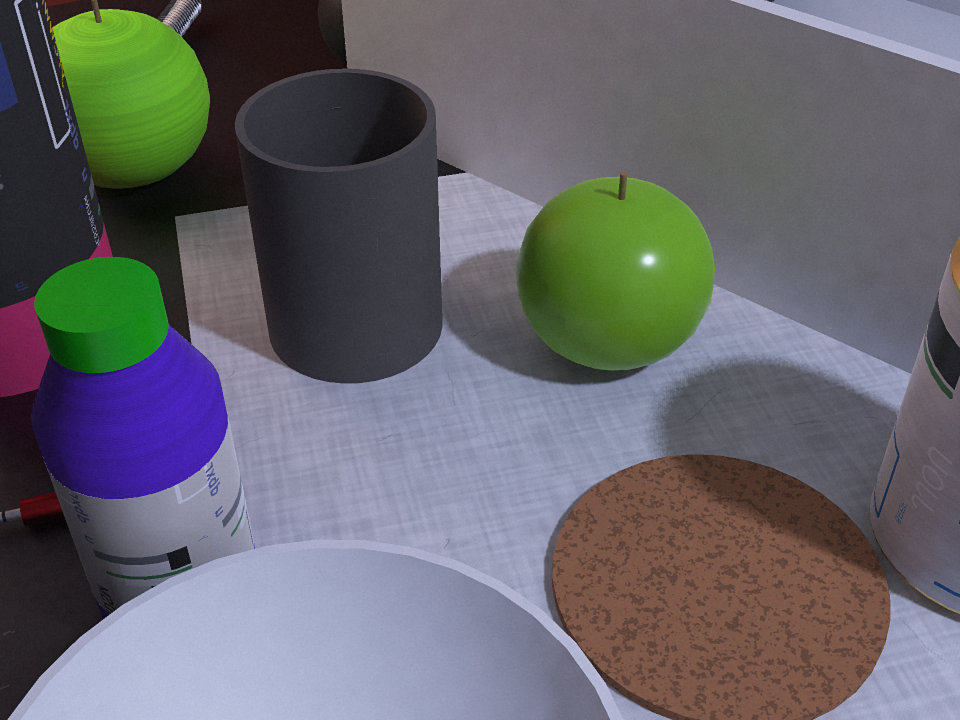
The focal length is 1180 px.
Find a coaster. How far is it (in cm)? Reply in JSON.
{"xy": [720, 591], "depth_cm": 36.4}
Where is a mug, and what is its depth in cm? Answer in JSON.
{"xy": [345, 221], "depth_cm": 39.1}
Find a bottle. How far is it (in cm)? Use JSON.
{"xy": [133, 433], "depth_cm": 29.5}
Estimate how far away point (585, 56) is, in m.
0.464
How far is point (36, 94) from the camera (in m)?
0.384
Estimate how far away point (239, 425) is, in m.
0.424
